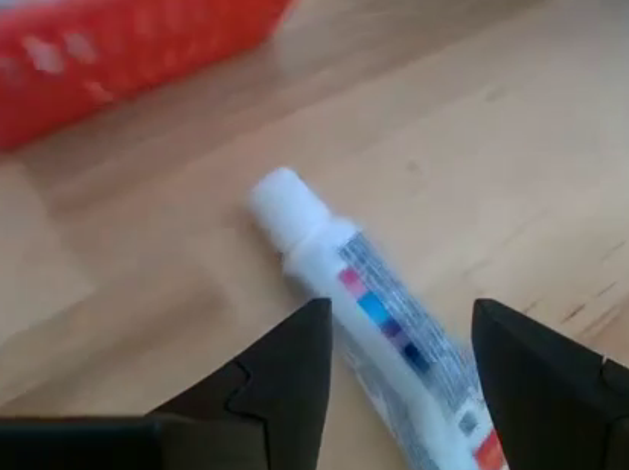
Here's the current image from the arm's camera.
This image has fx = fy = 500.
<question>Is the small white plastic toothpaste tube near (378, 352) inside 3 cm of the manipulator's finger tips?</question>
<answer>yes</answer>
